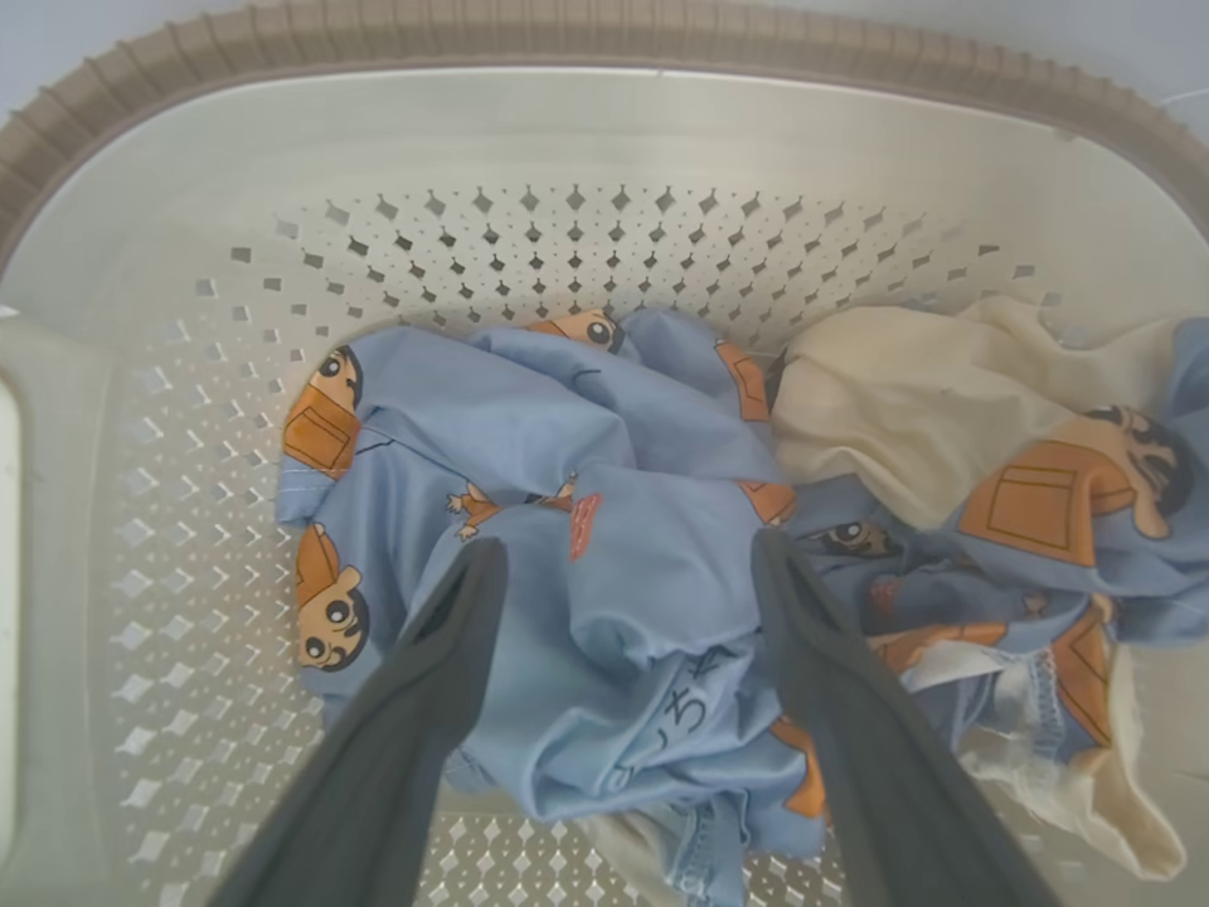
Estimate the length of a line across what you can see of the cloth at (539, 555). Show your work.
Real span ~ 14.1 cm
Edges: (520, 329), (563, 817)
Span in pixels = sqrt((563 - 520)**2 + (817 - 329)**2) = 490 px
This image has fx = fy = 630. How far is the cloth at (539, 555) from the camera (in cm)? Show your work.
Distance from the camera = focal length * real span / span in pixels = 630 * 14.1 / 490 = 18.1 cm
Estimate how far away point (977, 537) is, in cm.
14.1
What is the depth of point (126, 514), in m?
0.142
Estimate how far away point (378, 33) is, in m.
0.112
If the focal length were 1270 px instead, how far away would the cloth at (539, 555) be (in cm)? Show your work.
Distance from the camera = focal length * real span / span in pixels = 1270 * 14.1 / 490 = 36.5 cm
